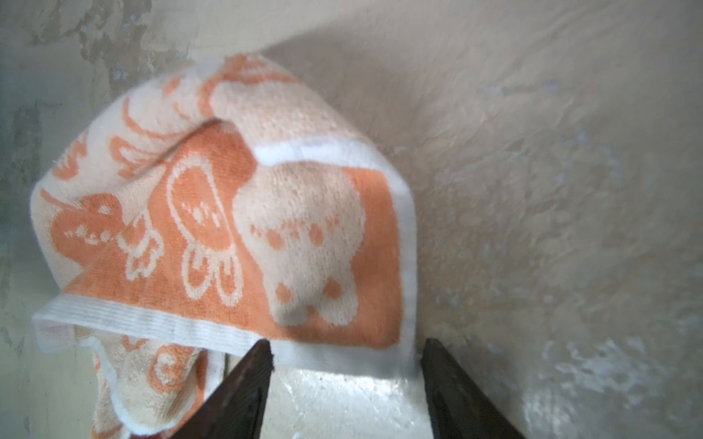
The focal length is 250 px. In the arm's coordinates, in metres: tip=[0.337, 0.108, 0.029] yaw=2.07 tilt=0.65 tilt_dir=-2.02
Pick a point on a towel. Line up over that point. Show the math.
Towel: at (223, 215)
Where the gripper would land: (352, 349)
Gap right in the picture ≈ -0.055 m
Gap up in the picture ≈ 0.052 m
Picture right, in the arm's axes = (cos(yaw), sin(yaw)) = (cos(2.07), sin(2.07)) = (-0.479, 0.878)
Picture up, in the arm's axes = (-sin(yaw), cos(yaw)) = (-0.878, -0.479)
Move = gap right × picture right + gap up × picture up = -0.055 × (-0.479, 0.878) + 0.052 × (-0.878, -0.479) = (-0.019, -0.073) m
Goal = tip + move = (0.337, 0.108) + (-0.019, -0.073) = (0.318, 0.035) m
Length of the move = √((-0.019)² + (-0.073)²) = 0.075 m
Lined up already (within 0.02 m)? 0.075 ≥ 0.02, so no
